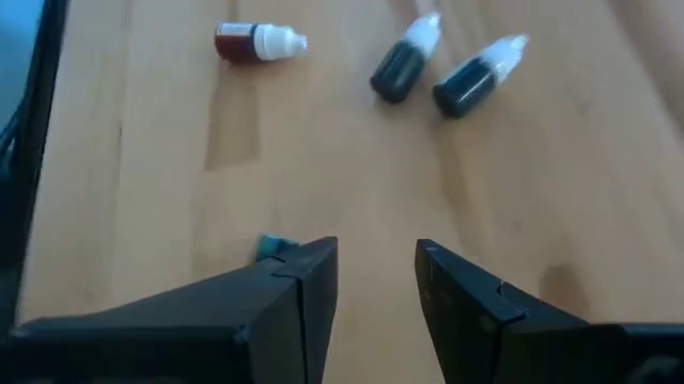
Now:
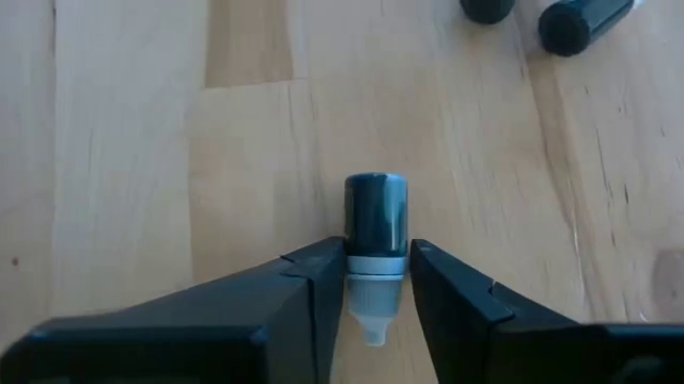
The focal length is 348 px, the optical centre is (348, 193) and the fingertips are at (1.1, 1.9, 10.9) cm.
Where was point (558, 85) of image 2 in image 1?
[455, 141]
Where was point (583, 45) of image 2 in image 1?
[460, 112]
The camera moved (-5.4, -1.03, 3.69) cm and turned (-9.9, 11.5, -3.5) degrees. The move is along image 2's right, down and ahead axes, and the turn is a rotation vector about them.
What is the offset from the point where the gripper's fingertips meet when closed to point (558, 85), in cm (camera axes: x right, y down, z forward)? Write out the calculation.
Same point in image 1: (455, 141)
Lens distortion: small
Corrected for the turn = (455, 141) rotated by (9.9, -11.5, 3.5) degrees = (389, 85)
Parallax in x = 389 − 558 = -169 px
Pixels from centre = 389 − 348 = 41 px
Depth = (focal length × move right − pixels from centre × move ahead) ÷ parallax = (348 × (-5.4) − 41 × 3.69) ÷ (-169) = (-1879.2 − 151.29) ÷ (-169) = -2030.49 ÷ (-169) = 12.0 cm
Right of the camera = (x − centre x) × depth ÷ focal length = (558 − 348) × 12.0 ÷ 348 = 7.2 cm
Down from the camera = (y − centre y) × depth ÷ focal length = (85 − 193) × 12.0 ÷ 348 = -3.7 cm
From the fingertips = (right, down, depth) − fingertips = (7.2, -3.7, 12.0) − (1.1, 1.9, 10.9) = (6.1, -5.6, 1.1) cm
Between the fingers? no
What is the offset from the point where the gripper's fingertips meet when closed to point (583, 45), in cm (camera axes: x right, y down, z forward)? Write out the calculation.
Same point in image 1: (460, 112)
Lens distortion: small
Corrected for the turn = (460, 112) rotated by (9.9, -11.5, 3.5) degrees = (397, 56)
Parallax in x = 397 − 583 = -186 px
Pixels from centre = 397 − 348 = 49 px
Depth = (focal length × move right − pixels from centre × move ahead) ÷ parallax = (348 × (-5.4) − 49 × 3.69) ÷ (-186) = (-1879.2 − 180.81) ÷ (-186) = -2060.01 ÷ (-186) = 11.1 cm
Right of the camera = (x − centre x) × depth ÷ focal length = (583 − 348) × 11.1 ÷ 348 = 7.5 cm
Down from the camera = (y − centre y) × depth ÷ focal length = (45 − 193) × 11.1 ÷ 348 = -4.7 cm
From the fingertips = (right, down, depth) − fingertips = (7.5, -4.7, 11.1) − (1.1, 1.9, 10.9) = (6.4, -6.6, 0.2) cm
Between the fingers? no
